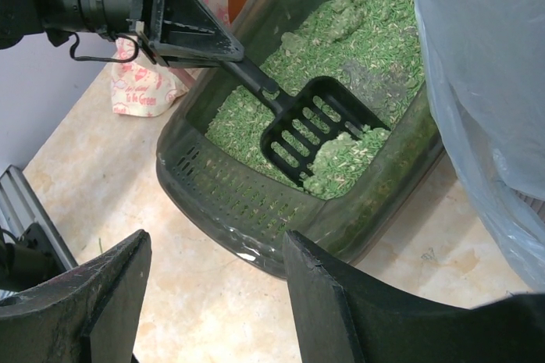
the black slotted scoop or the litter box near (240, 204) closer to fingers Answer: litter box
